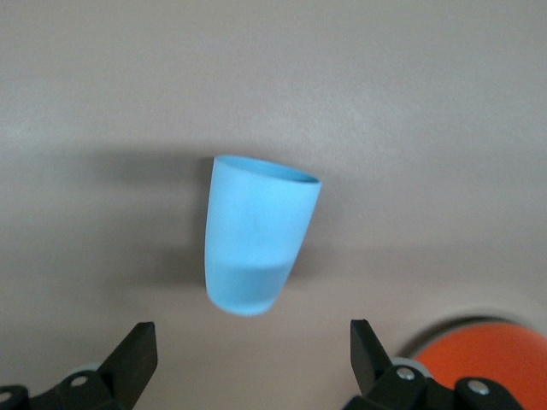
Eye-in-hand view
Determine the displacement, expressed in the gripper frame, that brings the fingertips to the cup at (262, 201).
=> right 3 millimeters, up 57 millimeters, forward 57 millimeters
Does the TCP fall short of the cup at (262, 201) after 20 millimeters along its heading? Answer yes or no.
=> yes
